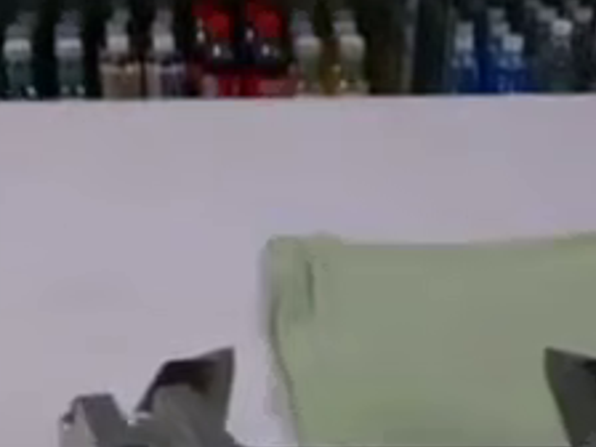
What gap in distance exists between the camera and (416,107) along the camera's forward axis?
2.058ft

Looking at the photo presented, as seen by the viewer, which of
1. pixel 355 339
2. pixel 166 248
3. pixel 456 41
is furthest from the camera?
pixel 456 41

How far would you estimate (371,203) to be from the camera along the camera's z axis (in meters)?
0.52

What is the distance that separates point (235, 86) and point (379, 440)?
1.05 meters

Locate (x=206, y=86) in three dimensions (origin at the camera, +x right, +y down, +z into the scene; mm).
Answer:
(-140, -213, 1356)

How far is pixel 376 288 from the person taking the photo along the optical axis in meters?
0.45

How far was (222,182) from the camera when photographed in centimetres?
53.0

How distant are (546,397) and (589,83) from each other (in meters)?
1.16

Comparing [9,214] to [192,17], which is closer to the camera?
[9,214]

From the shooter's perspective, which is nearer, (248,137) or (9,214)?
(9,214)

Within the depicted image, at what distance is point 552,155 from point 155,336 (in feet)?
0.98

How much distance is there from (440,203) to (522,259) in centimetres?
6.8

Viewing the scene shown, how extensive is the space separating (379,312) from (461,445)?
8.8 cm

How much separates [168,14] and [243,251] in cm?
103.0

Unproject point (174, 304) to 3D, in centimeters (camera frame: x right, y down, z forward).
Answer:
(-5.9, 3.8, 43.0)

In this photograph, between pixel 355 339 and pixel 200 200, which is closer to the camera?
pixel 355 339

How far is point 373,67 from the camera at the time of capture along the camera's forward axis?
1409 millimetres

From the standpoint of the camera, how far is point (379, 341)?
0.41 m

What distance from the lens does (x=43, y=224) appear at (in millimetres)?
483

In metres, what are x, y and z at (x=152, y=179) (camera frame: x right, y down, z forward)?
(-0.085, -0.027, 0.526)

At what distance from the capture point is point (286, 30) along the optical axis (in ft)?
4.54

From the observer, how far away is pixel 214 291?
0.44 metres

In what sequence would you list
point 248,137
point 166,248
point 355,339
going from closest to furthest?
point 355,339 → point 166,248 → point 248,137
